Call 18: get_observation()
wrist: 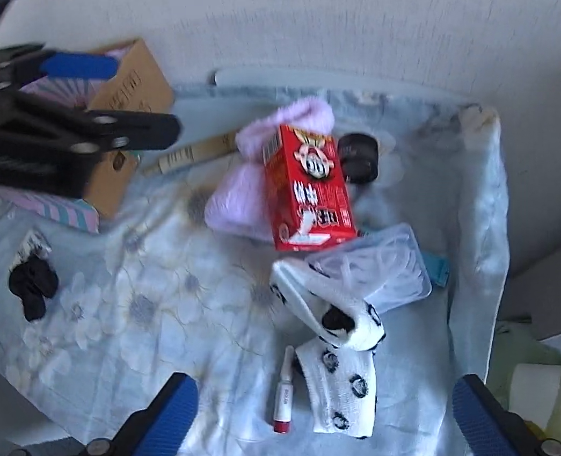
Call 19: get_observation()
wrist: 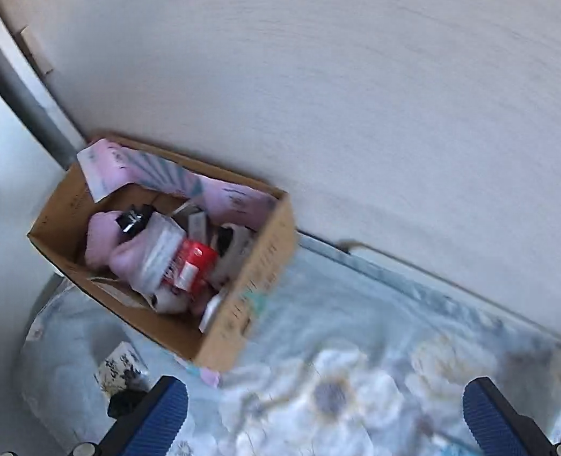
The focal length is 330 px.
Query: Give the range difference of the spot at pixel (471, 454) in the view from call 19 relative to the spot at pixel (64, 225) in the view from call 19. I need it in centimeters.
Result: about -16.1 centimeters
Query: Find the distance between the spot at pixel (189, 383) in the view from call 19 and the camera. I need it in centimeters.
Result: about 29.8 centimeters
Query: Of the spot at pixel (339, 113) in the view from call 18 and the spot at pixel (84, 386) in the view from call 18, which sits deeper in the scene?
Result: the spot at pixel (339, 113) in the view from call 18
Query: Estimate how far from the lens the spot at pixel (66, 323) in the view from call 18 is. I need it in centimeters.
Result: about 27.5 centimeters
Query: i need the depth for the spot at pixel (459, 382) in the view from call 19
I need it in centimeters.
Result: about 27.4 centimeters
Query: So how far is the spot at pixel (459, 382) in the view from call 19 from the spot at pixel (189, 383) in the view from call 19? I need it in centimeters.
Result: about 27.9 centimeters
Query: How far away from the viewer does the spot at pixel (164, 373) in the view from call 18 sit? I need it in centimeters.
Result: about 25.3 centimeters
